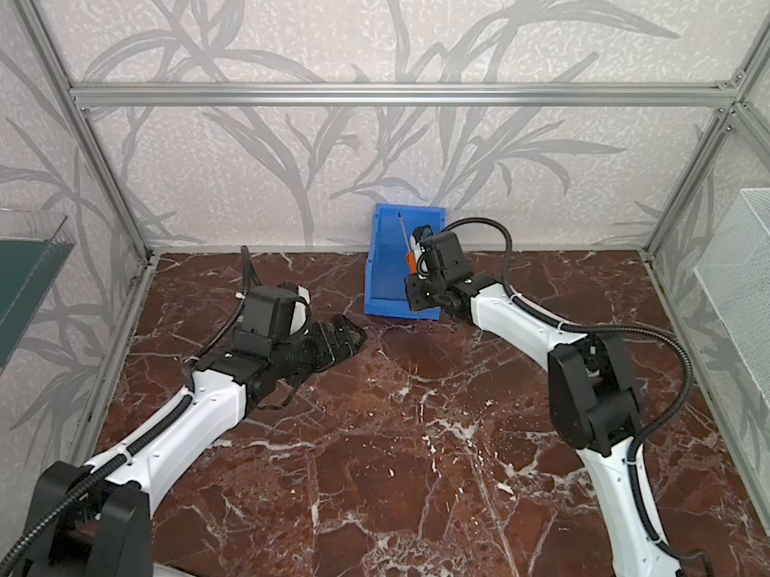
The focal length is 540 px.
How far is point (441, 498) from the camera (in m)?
0.880
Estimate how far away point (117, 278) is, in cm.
118.7
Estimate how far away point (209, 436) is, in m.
0.560
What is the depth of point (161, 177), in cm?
111.7
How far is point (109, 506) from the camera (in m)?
0.426
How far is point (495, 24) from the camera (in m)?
0.895
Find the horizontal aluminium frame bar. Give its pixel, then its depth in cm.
(81, 94), 95.5 cm
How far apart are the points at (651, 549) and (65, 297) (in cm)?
101.2
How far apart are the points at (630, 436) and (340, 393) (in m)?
0.520
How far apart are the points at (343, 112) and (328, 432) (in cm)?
59.5
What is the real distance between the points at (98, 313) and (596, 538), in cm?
101.0
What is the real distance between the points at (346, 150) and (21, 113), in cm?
55.6
